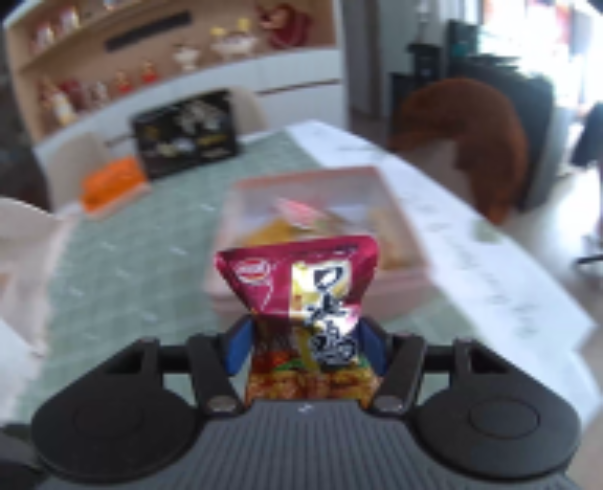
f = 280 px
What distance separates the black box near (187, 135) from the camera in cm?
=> 53
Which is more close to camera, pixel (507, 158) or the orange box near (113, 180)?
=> orange box near (113, 180)
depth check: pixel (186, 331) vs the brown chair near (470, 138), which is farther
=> brown chair near (470, 138)
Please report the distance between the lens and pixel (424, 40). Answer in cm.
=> 165
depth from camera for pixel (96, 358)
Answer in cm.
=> 25
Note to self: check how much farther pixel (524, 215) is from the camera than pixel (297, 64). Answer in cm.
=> 39
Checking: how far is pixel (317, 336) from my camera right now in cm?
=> 12
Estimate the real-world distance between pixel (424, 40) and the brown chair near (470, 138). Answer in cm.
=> 174
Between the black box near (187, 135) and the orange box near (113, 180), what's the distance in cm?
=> 19
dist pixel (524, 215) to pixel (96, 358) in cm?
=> 226
